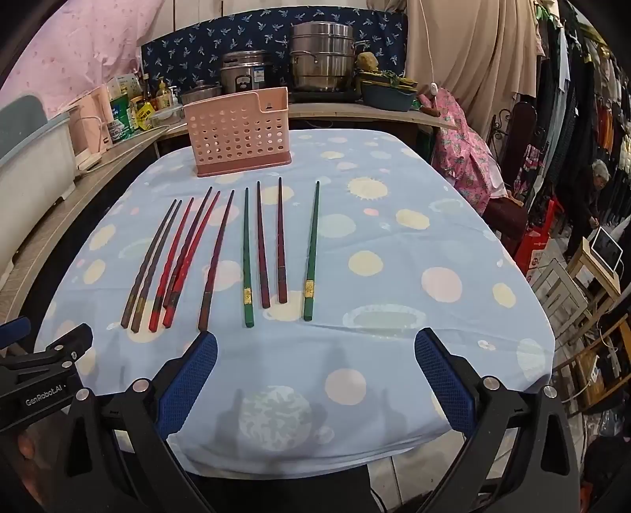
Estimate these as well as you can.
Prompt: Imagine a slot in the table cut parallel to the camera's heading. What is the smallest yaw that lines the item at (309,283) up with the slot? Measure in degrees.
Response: about 3°

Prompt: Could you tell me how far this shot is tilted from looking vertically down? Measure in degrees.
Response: about 45°

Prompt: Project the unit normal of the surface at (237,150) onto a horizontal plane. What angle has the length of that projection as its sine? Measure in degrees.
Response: about 89°

